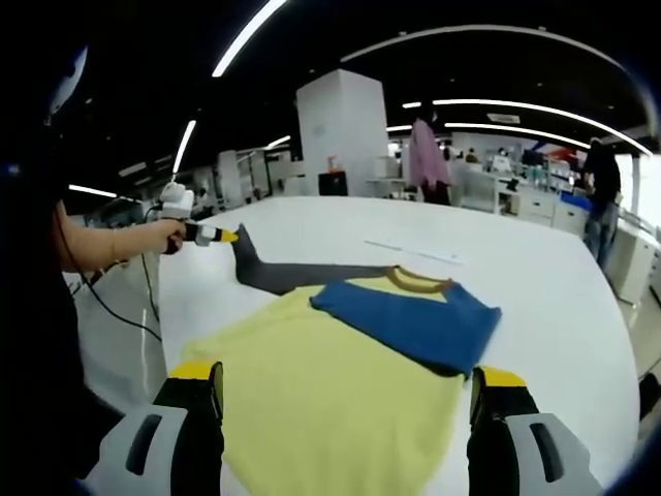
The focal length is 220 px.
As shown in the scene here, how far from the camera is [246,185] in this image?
4712 millimetres

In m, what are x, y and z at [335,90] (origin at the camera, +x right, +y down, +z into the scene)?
(-0.100, -2.482, 2.374)

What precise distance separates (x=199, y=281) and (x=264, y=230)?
0.420 meters

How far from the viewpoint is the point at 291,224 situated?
0.909 meters

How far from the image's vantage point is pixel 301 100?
2.823 meters

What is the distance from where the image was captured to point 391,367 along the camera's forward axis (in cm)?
24.2

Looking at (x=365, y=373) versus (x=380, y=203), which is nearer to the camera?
(x=365, y=373)

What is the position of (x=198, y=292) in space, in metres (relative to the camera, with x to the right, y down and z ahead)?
(-0.367, 0.070, 0.472)

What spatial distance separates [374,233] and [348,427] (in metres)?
0.575

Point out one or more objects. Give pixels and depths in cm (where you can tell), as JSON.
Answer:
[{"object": "white pillar", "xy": [341, 134], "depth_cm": 266.2}, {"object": "yellow garment", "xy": [331, 388], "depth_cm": 22.7}, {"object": "white table", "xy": [537, 300]}, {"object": "cable", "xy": [121, 318]}]

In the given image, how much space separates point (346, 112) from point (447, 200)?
1.953m

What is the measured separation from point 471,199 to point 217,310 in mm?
2291

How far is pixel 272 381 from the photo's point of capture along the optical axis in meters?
0.239

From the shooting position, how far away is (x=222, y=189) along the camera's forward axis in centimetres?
440.7

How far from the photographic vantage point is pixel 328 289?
395mm

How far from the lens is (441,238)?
585 millimetres

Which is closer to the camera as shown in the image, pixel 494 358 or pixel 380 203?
pixel 494 358

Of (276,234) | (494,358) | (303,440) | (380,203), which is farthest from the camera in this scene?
(380,203)
